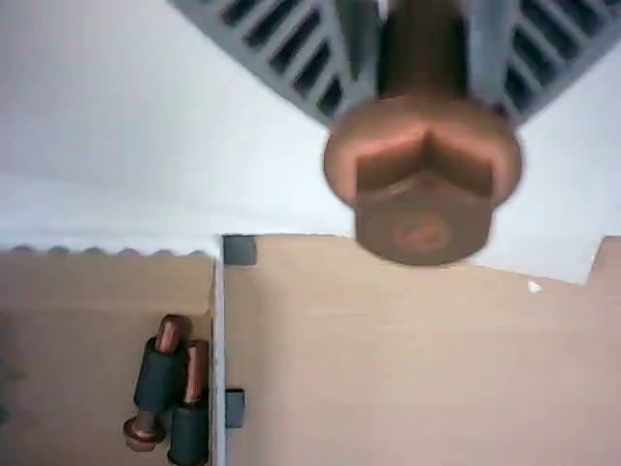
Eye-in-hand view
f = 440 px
sensor-to-pixel (514, 441) distance ... 30.7 centimeters
